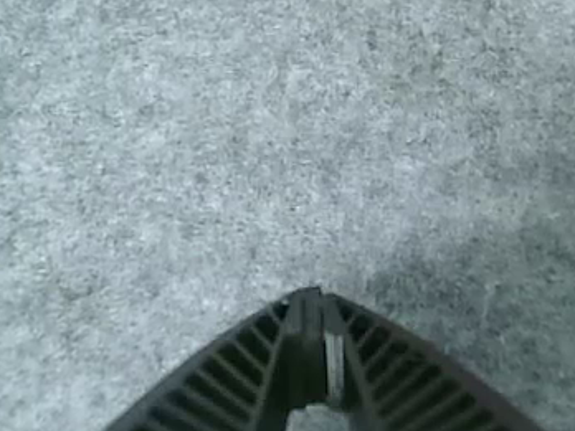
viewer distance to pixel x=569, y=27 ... 19.7 cm.
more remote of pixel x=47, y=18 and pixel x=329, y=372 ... Pixel x=47, y=18.
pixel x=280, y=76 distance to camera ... 19.9 cm.
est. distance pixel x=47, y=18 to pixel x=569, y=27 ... 14.3 cm.
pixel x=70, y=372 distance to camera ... 17.4 cm.
